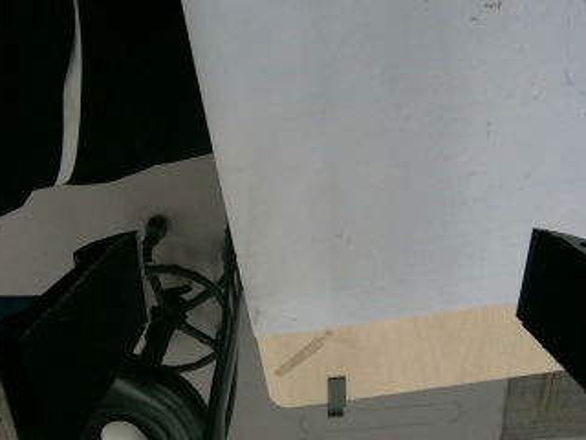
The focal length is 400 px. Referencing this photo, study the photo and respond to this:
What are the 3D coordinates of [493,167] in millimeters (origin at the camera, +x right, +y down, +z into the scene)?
(189, -49, 376)

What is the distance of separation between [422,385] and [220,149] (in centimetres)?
38.6

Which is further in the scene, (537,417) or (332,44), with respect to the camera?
(537,417)

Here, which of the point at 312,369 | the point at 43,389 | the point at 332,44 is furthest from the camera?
the point at 312,369

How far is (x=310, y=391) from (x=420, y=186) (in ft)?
0.961

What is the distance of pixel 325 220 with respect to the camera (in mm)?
388

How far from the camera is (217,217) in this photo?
126.5 cm

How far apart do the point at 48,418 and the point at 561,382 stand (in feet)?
6.599

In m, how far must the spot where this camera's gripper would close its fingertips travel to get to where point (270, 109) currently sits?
0.258

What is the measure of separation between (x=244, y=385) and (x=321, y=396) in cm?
115.3

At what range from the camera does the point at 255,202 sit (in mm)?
378

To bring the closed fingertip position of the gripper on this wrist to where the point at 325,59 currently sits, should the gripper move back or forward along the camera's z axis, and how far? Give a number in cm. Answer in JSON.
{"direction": "forward", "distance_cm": 22.3}

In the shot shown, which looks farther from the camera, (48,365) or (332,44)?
(332,44)

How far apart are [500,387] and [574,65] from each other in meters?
1.617

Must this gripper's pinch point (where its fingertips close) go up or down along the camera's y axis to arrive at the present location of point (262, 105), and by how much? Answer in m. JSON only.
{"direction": "up", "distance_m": 0.106}

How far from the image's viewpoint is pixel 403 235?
0.397m

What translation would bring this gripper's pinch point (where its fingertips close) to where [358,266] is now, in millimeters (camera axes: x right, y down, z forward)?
(59, 41, 295)

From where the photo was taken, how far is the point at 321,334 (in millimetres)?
470

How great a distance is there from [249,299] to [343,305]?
0.324 feet

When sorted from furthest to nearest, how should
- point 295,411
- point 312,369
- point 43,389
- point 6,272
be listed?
point 295,411 → point 6,272 → point 312,369 → point 43,389

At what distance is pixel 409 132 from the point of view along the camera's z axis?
0.361m

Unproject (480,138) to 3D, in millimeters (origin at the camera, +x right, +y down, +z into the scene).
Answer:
(172, -75, 366)

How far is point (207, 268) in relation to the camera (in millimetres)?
1324

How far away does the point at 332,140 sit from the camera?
36.0 centimetres

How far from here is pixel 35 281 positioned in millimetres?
1320

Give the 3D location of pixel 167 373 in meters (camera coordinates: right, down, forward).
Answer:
(-0.247, 0.301, 0.779)

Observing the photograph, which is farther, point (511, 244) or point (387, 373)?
point (387, 373)
